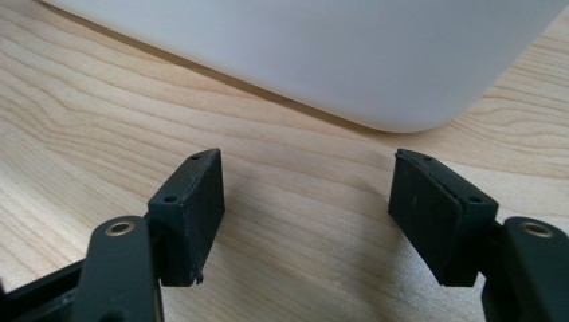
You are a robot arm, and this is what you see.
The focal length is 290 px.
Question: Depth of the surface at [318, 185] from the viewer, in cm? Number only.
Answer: 11.0

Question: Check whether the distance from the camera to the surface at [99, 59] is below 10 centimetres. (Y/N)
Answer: N

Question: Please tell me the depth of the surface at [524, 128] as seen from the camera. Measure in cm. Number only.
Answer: 12.3

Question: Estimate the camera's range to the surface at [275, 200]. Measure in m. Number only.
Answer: 0.107

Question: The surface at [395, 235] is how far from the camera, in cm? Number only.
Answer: 10.1

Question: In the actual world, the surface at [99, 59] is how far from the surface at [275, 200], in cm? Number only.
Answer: 11.4

